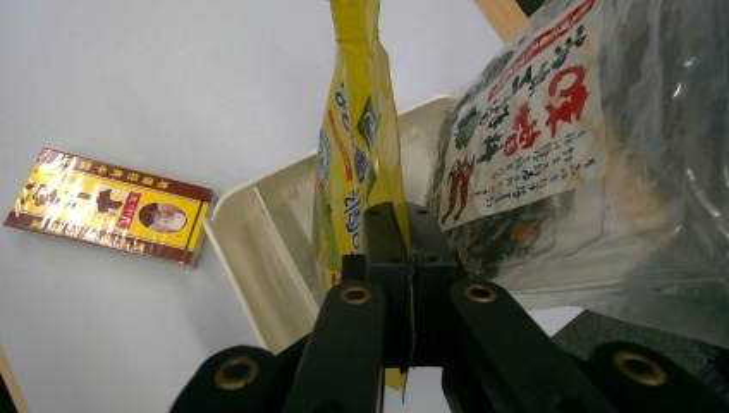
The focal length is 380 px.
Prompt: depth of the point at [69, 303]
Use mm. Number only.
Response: 262

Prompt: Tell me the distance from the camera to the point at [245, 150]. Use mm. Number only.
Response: 318

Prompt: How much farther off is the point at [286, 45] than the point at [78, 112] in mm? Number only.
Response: 56

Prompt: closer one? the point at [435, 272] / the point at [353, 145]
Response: point at [435, 272]

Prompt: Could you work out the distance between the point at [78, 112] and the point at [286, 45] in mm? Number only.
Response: 182

